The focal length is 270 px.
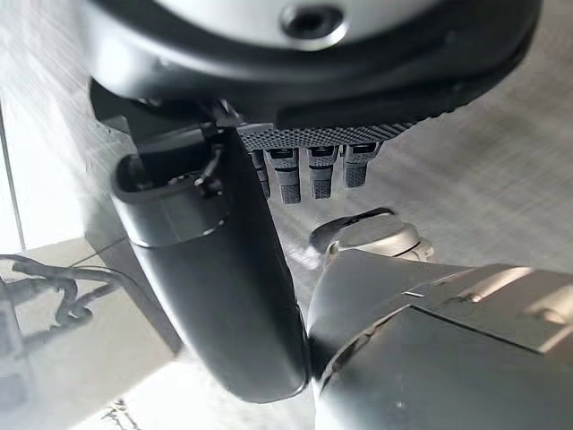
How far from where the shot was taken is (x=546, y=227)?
1.487 ft

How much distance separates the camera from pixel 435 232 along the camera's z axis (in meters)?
0.549

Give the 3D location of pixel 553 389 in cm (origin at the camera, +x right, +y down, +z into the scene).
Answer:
(6.4, 3.9, 6.2)

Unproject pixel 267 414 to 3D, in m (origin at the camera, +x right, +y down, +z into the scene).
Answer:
(-0.072, 0.784, 1.105)

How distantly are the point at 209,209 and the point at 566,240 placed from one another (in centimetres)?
62.0

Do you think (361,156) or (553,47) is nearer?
(361,156)

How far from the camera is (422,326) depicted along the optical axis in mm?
95

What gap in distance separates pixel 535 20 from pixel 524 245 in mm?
575

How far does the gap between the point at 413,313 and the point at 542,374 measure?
4.0 cm

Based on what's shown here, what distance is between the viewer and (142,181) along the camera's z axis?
0.060 m

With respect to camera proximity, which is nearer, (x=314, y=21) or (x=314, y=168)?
(x=314, y=21)

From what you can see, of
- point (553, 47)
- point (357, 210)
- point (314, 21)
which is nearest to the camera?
point (314, 21)

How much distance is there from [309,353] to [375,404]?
1.13 inches

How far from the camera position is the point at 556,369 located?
6.5cm

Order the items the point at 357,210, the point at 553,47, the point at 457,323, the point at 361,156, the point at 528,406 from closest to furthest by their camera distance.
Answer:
1. the point at 528,406
2. the point at 457,323
3. the point at 361,156
4. the point at 553,47
5. the point at 357,210

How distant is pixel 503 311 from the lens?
86 millimetres

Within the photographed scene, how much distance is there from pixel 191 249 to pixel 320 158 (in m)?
0.128

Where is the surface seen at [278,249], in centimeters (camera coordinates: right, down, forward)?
(-0.2, 0.8, 8.1)

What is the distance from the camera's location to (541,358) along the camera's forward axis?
69mm

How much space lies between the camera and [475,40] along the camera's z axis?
0.046 metres

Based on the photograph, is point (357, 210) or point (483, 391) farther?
point (357, 210)

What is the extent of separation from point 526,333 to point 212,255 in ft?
0.298

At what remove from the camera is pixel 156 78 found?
0.047m
